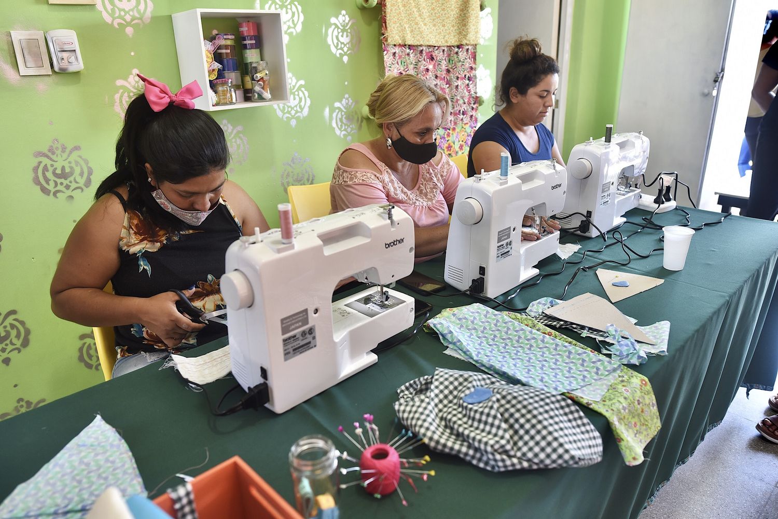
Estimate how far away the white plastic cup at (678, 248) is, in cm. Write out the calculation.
Edges: (678, 225), (678, 271)
True span ≈ 14.3 cm
Span in the image = 271 − 225 = 46 px
Focal length ≈ 510 px
Distance from the camera = focal length × true span / span in the image = 510 × 14.3 / 46 = 158.5 cm
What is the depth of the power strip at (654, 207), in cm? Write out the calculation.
Edges: (639, 200), (675, 207)
True span ≈ 15.7 cm
Span in the image = √((675 − 639)² + (207 − 200)²) = 37 px
Distance from the camera = focal length × true span / span in the image = 510 × 15.7 / 37 = 216.4 cm
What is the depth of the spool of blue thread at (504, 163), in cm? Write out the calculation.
Edges: (506, 150), (504, 179)
True span ≈ 8.0 cm
Span in the image = √((506 − 504)² + (179 − 150)²) = 29 px
Distance from the camera = focal length × true span / span in the image = 510 × 8.0 / 29 = 140.7 cm
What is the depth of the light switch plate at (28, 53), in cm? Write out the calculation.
Edges: (26, 30), (36, 75)
True span ≈ 15.8 cm
Span in the image = √((36 − 26)² + (75 − 30)²) = 46 px
Distance from the camera = focal length × true span / span in the image = 510 × 15.8 / 46 = 175.2 cm
